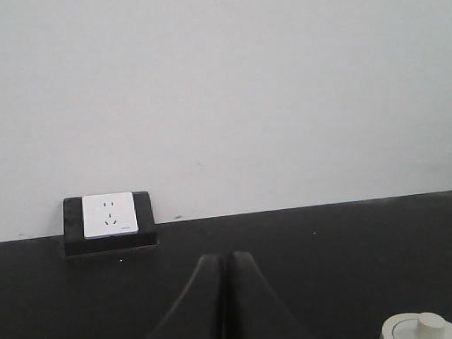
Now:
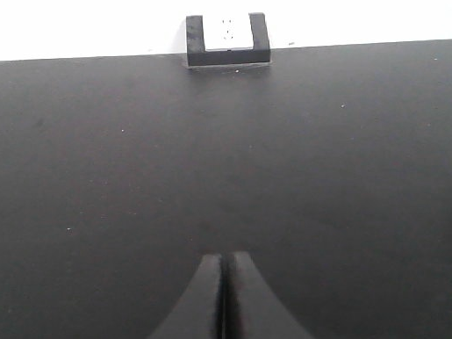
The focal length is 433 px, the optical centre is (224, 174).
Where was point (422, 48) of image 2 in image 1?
[301, 218]
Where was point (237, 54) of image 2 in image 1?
[121, 239]
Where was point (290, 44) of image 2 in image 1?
[177, 217]
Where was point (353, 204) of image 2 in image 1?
out of view
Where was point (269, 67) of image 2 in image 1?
[155, 250]
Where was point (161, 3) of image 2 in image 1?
[34, 187]
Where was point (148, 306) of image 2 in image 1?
out of view
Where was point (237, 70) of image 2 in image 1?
[121, 259]
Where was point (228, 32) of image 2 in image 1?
[110, 215]
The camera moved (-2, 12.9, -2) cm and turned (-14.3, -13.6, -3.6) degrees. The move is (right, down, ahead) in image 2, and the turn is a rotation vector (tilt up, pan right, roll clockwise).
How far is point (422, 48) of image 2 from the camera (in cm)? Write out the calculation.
In image 1: (301, 218)
Lens distortion: small
Without the rotation = (301, 218) rotated by (14.3, 13.6, 3.6) degrees = (415, 117)
Parallax in y = 117 - 48 = 69 px
Pixels from centre = 117 - 174 = -57 px
Depth = (focal length × move down - pixels from centre × move ahead) / parallax = (433 × 12.9 - (-57) × (-2)) / 69 = (5585.7 - 114) / 69 = 5471.7 / 69 = 79.3 cm
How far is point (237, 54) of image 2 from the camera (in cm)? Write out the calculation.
In image 1: (121, 239)
Lens distortion: small
Without the rotation = (121, 239) rotated by (14.3, 13.6, 3.6) degrees = (226, 126)
Parallax in y = 126 - 54 = 72 px
Pixels from centre = 126 - 174 = -48 px
Depth = (focal length × move down - pixels from centre × move ahead) / parallax = (433 × 12.9 - (-48) × (-2)) / 72 = (5585.7 - 96) / 72 = 5489.7 / 72 = 76.2 cm
